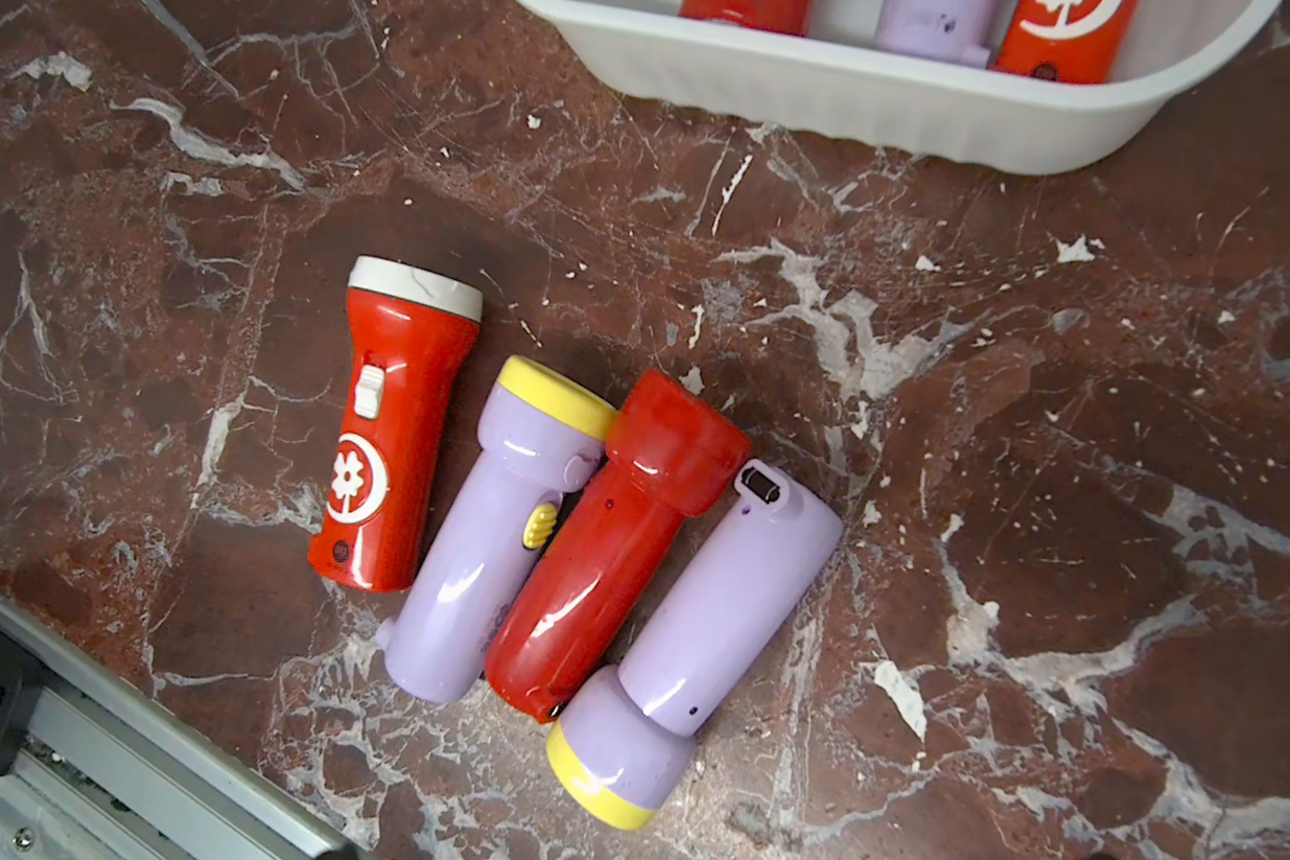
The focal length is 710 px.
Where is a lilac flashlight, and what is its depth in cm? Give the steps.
Pixel: (622, 740)
Endpoints: (580, 803), (802, 487)
Size in pixels = sqrt((802 - 580)^2 + (803 - 487)^2) = 386 px
Actual size: about 11.8 cm
Distance = focal length * actual size / size in pixels = 710 * 11.8 / 386 = 21.7 cm
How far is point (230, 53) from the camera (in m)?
0.34
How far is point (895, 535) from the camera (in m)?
0.25
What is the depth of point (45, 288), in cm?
35.3
